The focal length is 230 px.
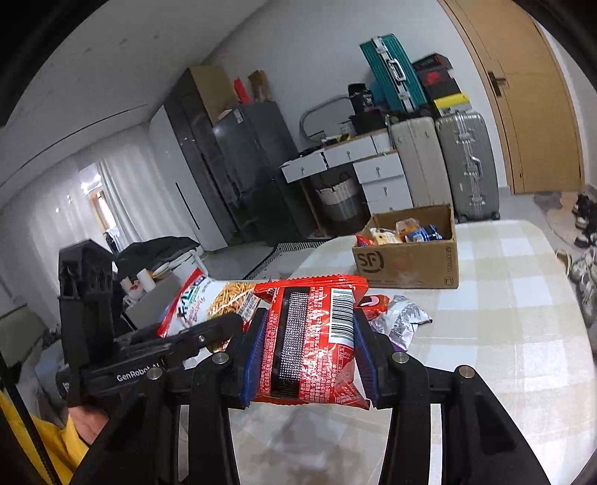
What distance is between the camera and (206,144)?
244.2cm

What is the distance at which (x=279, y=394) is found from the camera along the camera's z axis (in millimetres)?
91

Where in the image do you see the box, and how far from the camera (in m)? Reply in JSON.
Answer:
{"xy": [407, 261], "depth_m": 0.413}

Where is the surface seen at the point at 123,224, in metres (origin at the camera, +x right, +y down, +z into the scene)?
(-2.912, -0.540, 2.701)

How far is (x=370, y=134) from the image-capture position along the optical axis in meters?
1.51

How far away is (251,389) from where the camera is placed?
0.07 meters

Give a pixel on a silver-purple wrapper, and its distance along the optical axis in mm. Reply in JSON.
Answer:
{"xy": [403, 321], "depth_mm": 338}

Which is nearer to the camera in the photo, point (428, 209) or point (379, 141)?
point (428, 209)

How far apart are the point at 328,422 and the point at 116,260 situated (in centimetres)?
243.7

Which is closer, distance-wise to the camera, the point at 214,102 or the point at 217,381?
the point at 217,381

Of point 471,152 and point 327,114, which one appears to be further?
point 327,114

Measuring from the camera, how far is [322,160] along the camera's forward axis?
1834 mm

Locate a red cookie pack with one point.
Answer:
(373, 304)

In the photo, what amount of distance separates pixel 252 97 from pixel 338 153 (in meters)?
1.54

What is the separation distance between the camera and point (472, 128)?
3.440 ft

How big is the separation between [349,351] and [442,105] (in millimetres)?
1824

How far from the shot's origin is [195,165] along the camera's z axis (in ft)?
9.10

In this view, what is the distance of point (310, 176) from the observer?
213.0 cm

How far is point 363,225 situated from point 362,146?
0.78m

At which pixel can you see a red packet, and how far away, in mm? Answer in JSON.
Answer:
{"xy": [310, 336], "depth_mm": 102}

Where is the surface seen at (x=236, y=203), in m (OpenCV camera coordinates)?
(-0.915, -0.699, 2.726)
